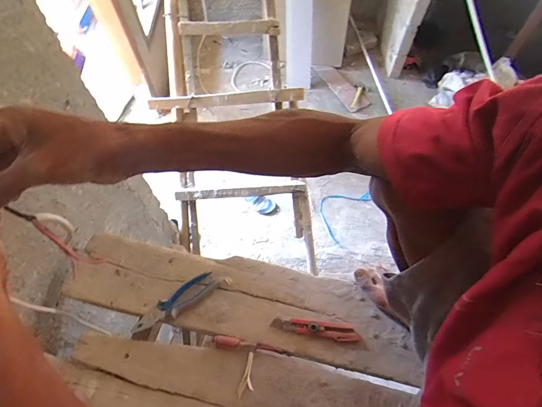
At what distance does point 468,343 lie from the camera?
11.54 inches

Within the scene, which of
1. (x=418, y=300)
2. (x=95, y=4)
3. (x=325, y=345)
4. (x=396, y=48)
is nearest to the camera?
(x=418, y=300)

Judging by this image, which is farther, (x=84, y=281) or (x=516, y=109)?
(x=84, y=281)

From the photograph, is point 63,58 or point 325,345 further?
point 63,58

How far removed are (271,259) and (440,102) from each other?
1.802m

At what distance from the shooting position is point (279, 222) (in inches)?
79.84

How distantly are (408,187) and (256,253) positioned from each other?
1.763 m

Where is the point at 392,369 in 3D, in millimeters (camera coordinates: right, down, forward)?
(232, 319, 646)

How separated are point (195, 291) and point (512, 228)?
0.620m

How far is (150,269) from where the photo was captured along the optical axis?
761 mm

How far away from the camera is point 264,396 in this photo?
0.630 meters

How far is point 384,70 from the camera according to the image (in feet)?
8.537

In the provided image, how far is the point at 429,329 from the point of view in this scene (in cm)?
45.5

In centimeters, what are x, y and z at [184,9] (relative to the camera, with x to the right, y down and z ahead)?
(-37.6, -83.9, 145.7)

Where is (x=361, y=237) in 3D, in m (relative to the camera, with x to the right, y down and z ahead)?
(0.543, 0.206, 2.020)

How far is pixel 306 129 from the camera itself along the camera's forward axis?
0.373 metres

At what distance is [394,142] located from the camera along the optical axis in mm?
309

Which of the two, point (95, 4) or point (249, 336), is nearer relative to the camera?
point (249, 336)

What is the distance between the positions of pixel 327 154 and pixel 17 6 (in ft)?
2.510

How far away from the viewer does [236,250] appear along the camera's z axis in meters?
2.018

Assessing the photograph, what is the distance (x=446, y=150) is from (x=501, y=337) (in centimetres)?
15.0

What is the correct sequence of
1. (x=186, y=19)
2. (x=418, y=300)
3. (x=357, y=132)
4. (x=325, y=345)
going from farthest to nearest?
(x=186, y=19)
(x=325, y=345)
(x=418, y=300)
(x=357, y=132)

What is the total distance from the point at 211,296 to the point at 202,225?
1.351 meters
